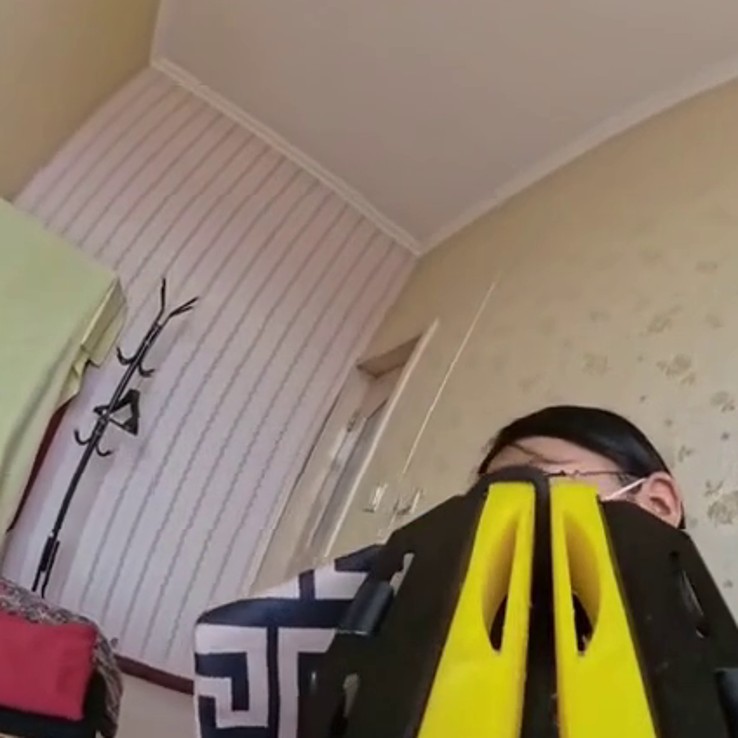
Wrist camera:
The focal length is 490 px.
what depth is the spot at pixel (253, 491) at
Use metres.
3.017 m

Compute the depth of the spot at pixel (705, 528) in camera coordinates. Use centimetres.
64.6 cm

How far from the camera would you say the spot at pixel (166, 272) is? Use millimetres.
3021 mm

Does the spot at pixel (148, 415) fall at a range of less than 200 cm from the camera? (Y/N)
N

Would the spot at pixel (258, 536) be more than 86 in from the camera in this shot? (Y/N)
Y

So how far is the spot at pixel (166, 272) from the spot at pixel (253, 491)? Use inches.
55.9 in

